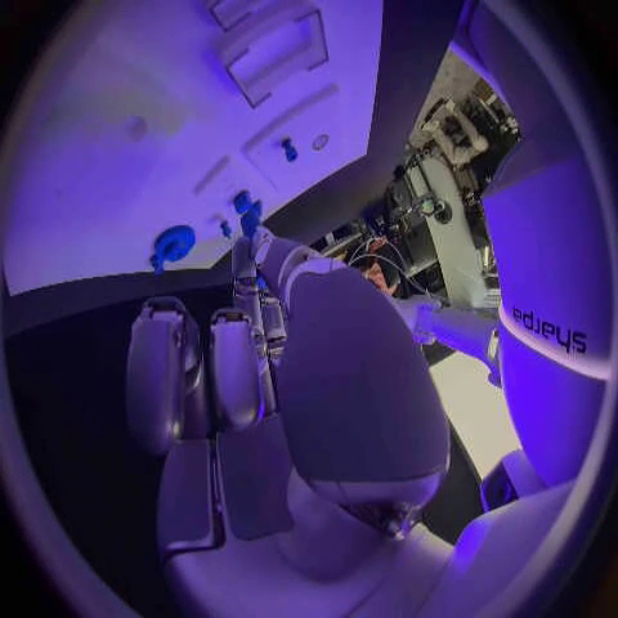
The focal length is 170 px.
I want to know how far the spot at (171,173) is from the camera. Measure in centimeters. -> About 11.5 centimeters from the camera.
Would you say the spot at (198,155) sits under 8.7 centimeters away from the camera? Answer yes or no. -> no
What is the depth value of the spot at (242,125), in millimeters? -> It's 120 millimeters away.
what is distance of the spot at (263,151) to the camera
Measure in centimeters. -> Looks like 15.9 centimeters.
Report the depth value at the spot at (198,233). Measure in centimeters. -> I'd estimate 23.0 centimeters.
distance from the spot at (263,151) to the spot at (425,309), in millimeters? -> I'd say 512 millimeters.
